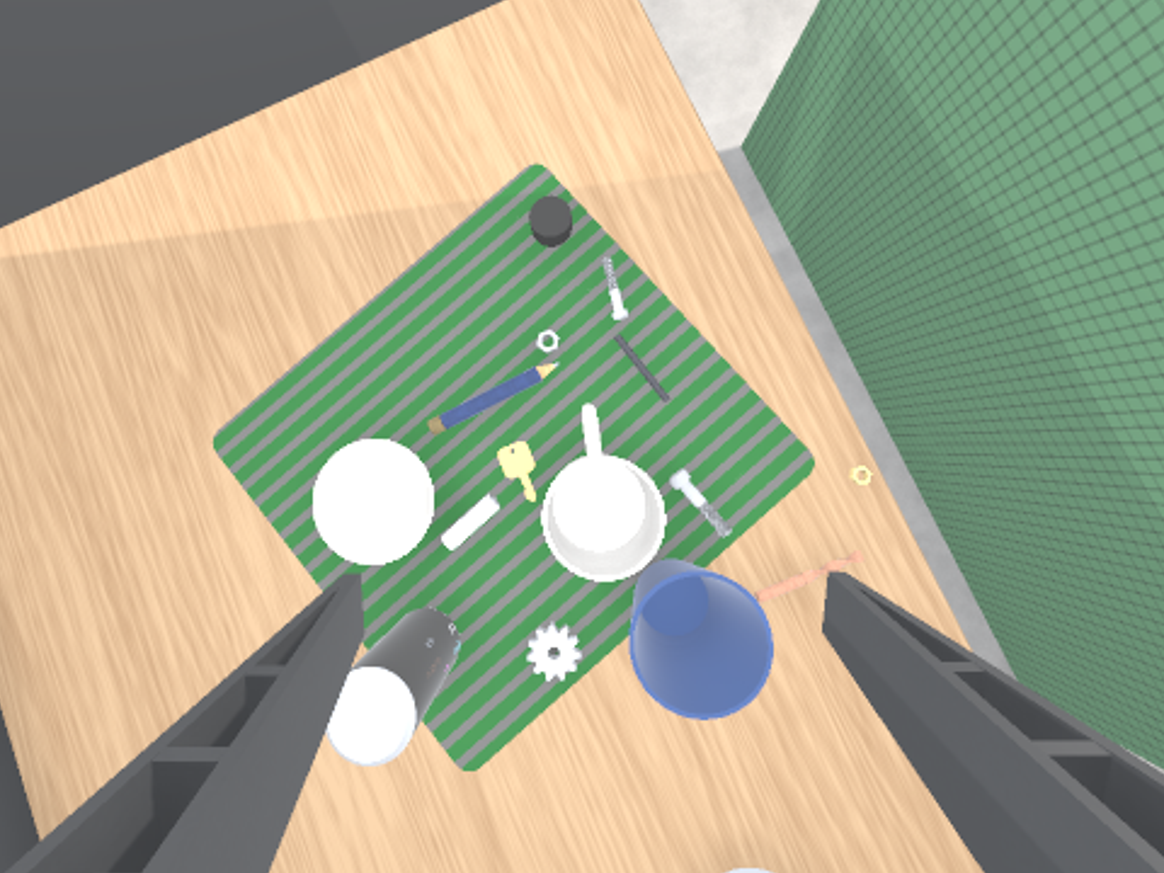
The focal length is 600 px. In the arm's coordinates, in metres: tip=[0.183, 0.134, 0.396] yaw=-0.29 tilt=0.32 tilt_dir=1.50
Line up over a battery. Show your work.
Battery: at (471, 522)
Spot straight below the gripper: (582, 479)
Error right in the picture: about -0.085 m
Error up in the picture: about -0.032 m
Picture right, in the arm's axes = (cos(yaw), sin(yaw)) = (cos(-0.29), sin(-0.29)) = (0.958, -0.286)
Picture up, in the arm's axes = (-sin(yaw), cos(yaw)) = (0.286, 0.958)
Move = error right * picture right + error up * picture up = -0.085 * (0.958, -0.286) + (-0.032) * (0.286, 0.958) = (-0.091, -0.006) m
New position = tip + move = (0.183, 0.134) + (-0.091, -0.006) = (0.092, 0.128) m
Distance to move = sqrt((-0.091)^2 + (-0.006)^2) = 0.091 m
Lined up before the move (within 0.02 m)? 0.091 >= 0.02, so no
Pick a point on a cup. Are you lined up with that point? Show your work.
Cup: at (699, 641)
Spot straight below the gripper: (582, 479)
Error right in the picture: about 0.083 m
Error up in the picture: about -0.114 m
Picture right, in the arm's axes = (cos(yaw), sin(yaw)) = (cos(-0.29), sin(-0.29)) = (0.958, -0.286)
Picture up, in the arm's axes = (-sin(yaw), cos(yaw)) = (0.286, 0.958)
Move = error right * picture right + error up * picture up = 0.083 * (0.958, -0.286) + (-0.114) * (0.286, 0.958) = (0.047, -0.133) m
New position = tip + move = (0.183, 0.134) + (0.047, -0.133) = (0.230, 0.001) m
Distance to move = sqrt(0.047^2 + (-0.133)^2) = 0.141 m
Lined up (within 0.02 m)? 0.141 >= 0.02, so no
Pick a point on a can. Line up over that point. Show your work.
Can: at (394, 687)
Spot straight below the gripper: (582, 479)
Error right in the picture: about -0.108 m
Error up in the picture: about -0.107 m
Picture right, in the arm's axes = (cos(yaw), sin(yaw)) = (cos(-0.29), sin(-0.29)) = (0.958, -0.286)
Picture up, in the arm's axes = (-sin(yaw), cos(yaw)) = (0.286, 0.958)
Move = error right * picture right + error up * picture up = -0.108 * (0.958, -0.286) + (-0.107) * (0.286, 0.958) = (-0.134, -0.072) m
New position = tip + move = (0.183, 0.134) + (-0.134, -0.072) = (0.049, 0.062) m
Distance to move = sqrt((-0.134)^2 + (-0.072)^2) = 0.152 m
Lined up before the move (within 0.02 m)? 0.152 >= 0.02, so no
